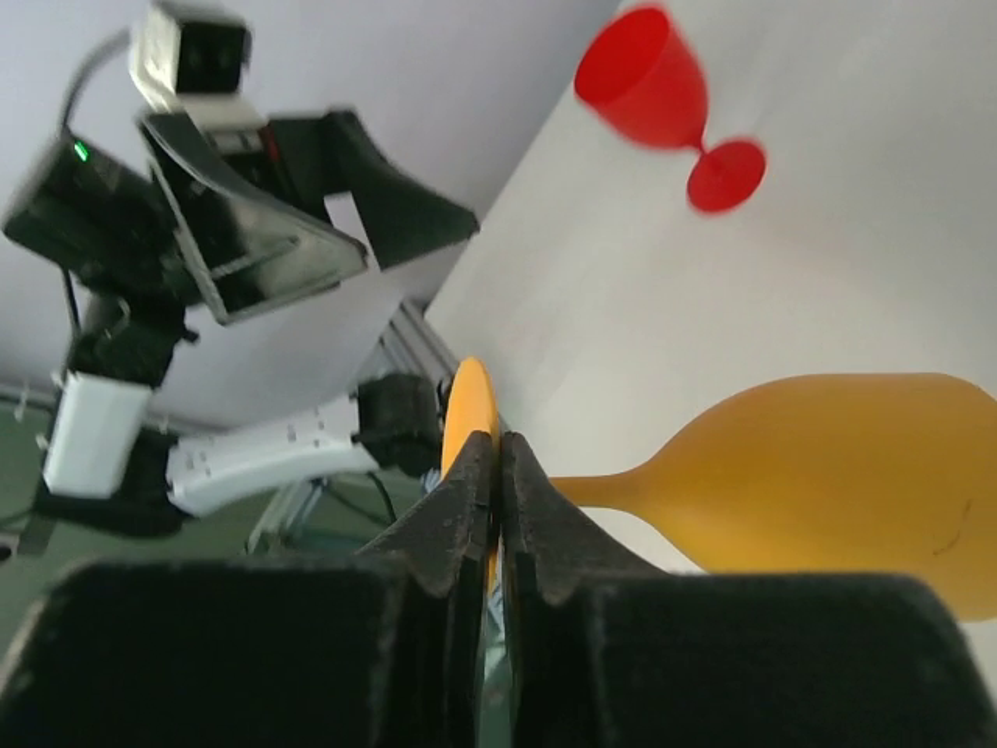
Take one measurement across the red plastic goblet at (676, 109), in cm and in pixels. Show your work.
True size ≈ 18.3 cm
Opposite edges: (600, 33), (754, 187)
Size in pixels = √((754 - 600)² + (187 - 33)²) = 218 px
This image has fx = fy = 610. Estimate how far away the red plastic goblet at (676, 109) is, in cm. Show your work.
Distance = focal length × true size / size in pixels = 610 × 18.3 / 218 = 51.2 cm
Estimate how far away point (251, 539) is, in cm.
96.5
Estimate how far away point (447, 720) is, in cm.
6.1
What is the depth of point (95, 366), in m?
0.41
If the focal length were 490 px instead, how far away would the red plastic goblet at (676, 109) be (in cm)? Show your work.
Distance = focal length × true size / size in pixels = 490 × 18.3 / 218 = 41.1 cm
